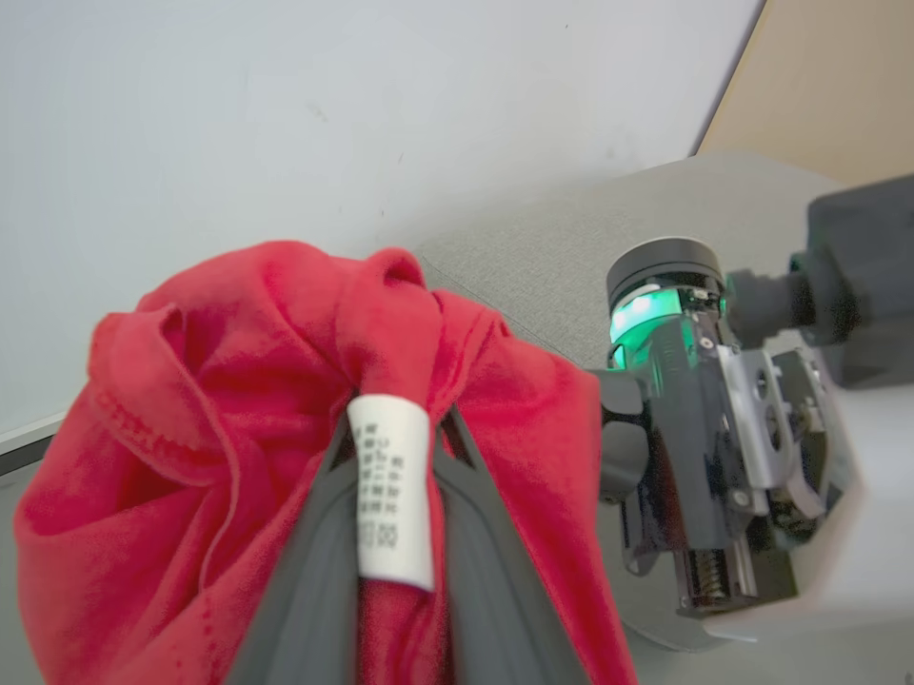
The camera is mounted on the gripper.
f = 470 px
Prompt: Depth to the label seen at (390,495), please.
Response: Roughly 7.4 cm from the viewpoint.

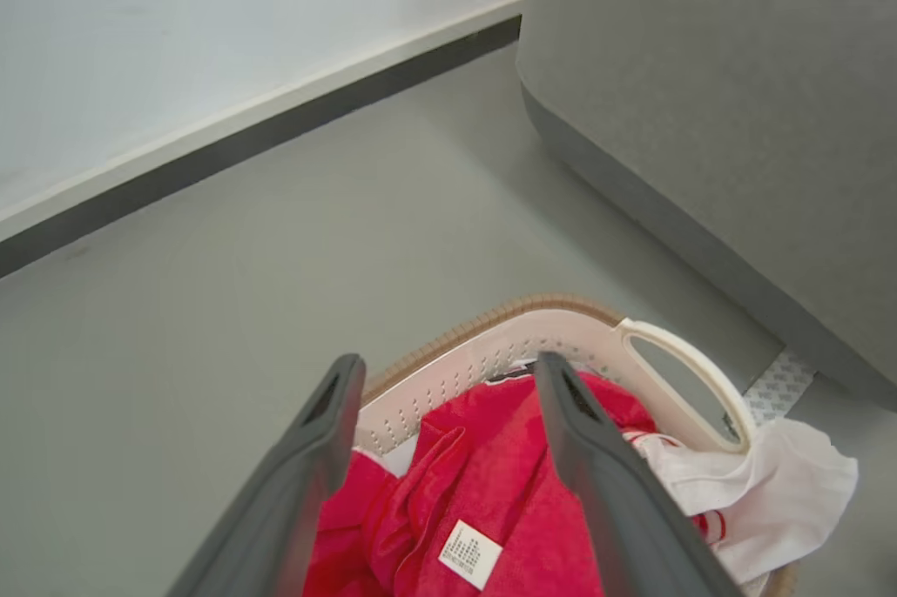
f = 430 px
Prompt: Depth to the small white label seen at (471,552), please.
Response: Roughly 25.8 cm from the viewpoint.

